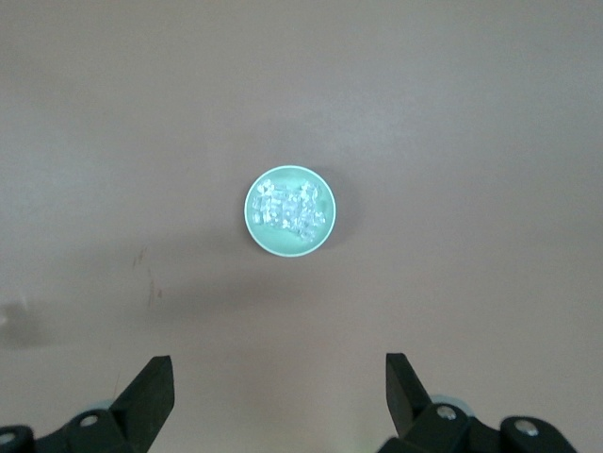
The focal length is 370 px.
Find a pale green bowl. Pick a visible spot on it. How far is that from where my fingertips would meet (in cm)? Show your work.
Where the fingertips would meet: at (279, 360), depth ≈ 16.4 cm
Pale green bowl: at (281, 243), depth ≈ 56.8 cm
Ahead = object depth - fingertip depth = 56.8 - 16.4 = 40.4 cm
Right of the fingertips ≈ -2.4 cm
Down from the fingertips ≈ -3.6 cm
Straight-line distance = √(ahead² + right² + down²) = √(40.4² + (-2.4)² + (-3.6)²) = 40.6 cm
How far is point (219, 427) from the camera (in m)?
0.649
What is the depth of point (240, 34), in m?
0.548
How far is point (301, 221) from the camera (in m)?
0.570
